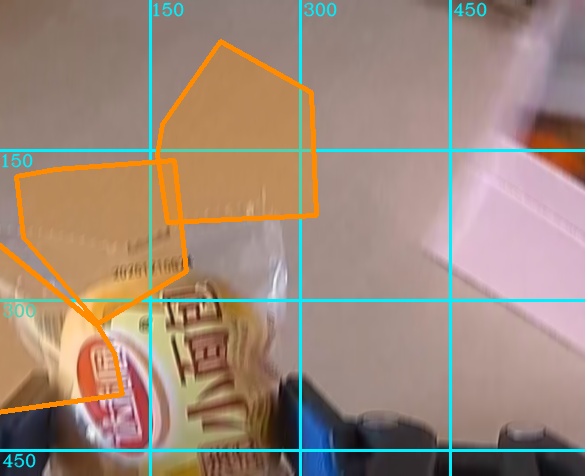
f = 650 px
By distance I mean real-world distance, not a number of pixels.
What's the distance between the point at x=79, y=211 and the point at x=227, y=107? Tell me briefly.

Just about 9cm.

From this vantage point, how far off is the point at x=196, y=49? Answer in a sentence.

It's about 33cm away.

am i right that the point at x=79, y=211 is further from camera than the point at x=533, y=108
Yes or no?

No.

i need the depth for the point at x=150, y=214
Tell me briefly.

Somewhere near 26cm.

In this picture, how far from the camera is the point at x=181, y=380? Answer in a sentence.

That's 11cm.

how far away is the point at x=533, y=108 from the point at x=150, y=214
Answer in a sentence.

They're about 20cm apart.

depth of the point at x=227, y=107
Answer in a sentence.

I'd say 31cm.

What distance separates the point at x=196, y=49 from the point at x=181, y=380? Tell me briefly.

About 25cm.

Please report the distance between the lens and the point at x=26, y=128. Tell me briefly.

27cm or so.

